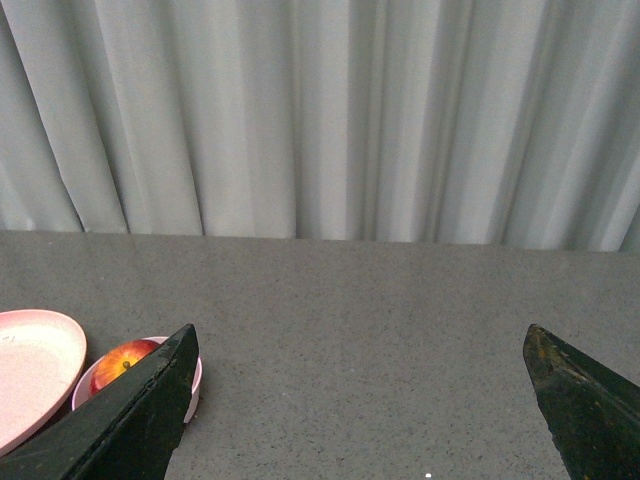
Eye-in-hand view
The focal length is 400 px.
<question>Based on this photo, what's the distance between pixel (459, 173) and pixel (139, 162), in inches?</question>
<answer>21.8 in</answer>
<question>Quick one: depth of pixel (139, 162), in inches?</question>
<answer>26.3 in</answer>
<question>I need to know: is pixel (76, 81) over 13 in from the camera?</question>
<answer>yes</answer>
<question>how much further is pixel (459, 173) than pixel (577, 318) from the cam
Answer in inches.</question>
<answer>6.2 in</answer>
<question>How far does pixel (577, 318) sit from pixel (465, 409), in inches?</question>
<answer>9.9 in</answer>
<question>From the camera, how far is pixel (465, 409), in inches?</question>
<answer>16.6 in</answer>
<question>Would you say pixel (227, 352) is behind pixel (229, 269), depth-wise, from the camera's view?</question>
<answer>no</answer>
